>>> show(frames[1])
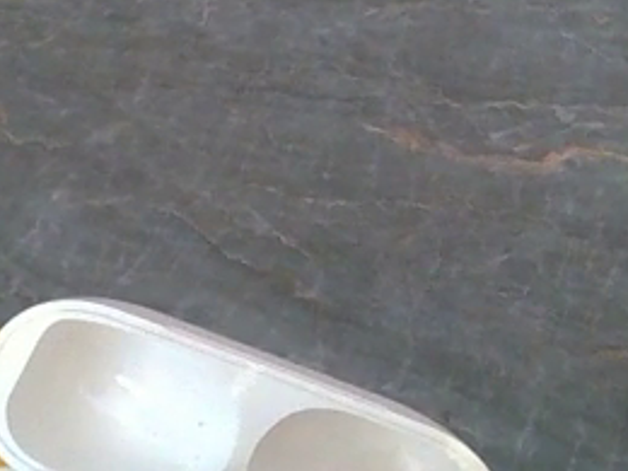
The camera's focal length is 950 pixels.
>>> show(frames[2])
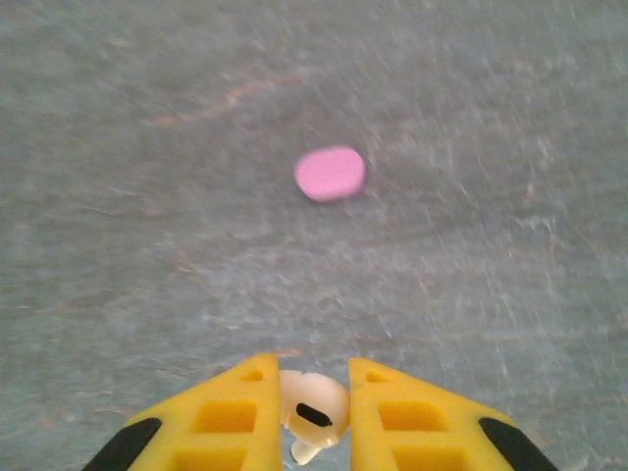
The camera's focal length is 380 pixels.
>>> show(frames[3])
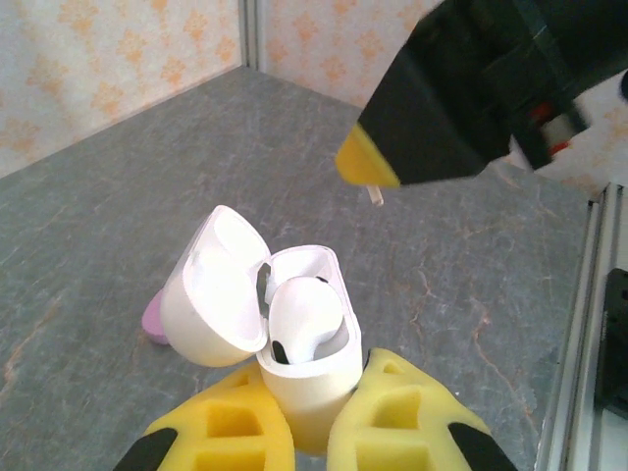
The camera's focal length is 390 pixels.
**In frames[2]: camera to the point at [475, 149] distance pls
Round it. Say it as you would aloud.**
Thirty-four centimetres

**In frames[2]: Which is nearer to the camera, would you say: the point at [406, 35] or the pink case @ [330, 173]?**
The pink case @ [330, 173]

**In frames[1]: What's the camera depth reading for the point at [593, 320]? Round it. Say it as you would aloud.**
Forty-three centimetres

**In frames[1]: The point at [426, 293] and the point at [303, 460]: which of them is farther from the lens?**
The point at [426, 293]

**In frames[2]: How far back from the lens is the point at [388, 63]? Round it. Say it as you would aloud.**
Thirty-eight centimetres

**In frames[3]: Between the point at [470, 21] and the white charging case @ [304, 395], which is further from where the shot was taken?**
The point at [470, 21]

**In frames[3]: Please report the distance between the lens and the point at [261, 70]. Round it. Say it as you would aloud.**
Eighty-six centimetres

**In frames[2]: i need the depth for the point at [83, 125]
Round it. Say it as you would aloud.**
Forty-two centimetres

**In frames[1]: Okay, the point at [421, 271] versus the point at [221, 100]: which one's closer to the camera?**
The point at [421, 271]

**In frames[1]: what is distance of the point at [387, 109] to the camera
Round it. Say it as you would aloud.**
Fifty-one centimetres

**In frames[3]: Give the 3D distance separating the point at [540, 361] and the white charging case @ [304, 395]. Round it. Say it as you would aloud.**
Forty-one centimetres

